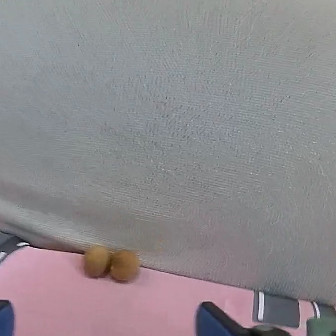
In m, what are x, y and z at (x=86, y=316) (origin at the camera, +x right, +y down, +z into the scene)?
(-0.065, 0.122, 0.283)

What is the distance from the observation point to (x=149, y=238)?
0.327m

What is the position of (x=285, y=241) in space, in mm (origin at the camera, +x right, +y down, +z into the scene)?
(102, 60, 303)

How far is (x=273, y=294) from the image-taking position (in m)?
0.321

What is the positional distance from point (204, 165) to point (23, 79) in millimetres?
175

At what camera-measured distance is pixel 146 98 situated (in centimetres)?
29.2

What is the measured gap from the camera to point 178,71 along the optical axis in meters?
0.284

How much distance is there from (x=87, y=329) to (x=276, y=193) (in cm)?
18.8

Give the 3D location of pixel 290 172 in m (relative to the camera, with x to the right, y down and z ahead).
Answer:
(0.098, 0.002, 0.286)

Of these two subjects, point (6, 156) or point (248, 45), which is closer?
point (248, 45)

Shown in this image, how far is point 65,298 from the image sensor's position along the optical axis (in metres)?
0.294

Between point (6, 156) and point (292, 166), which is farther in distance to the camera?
point (6, 156)

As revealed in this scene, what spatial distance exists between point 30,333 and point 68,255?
0.300 ft

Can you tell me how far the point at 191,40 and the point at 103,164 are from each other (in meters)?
0.127

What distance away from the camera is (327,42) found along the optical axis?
0.862 feet

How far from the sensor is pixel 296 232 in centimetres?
29.9

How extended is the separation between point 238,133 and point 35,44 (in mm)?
187

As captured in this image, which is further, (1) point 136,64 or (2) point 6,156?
(2) point 6,156

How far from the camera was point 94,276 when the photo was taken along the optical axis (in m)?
0.319

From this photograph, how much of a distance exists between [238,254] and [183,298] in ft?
0.202

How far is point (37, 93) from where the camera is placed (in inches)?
12.08
